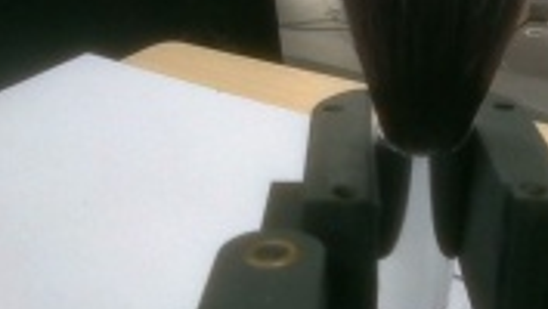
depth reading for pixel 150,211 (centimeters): 44.0
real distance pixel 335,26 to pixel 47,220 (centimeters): 204.0
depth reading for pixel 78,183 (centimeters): 48.3
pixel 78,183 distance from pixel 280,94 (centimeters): 18.4
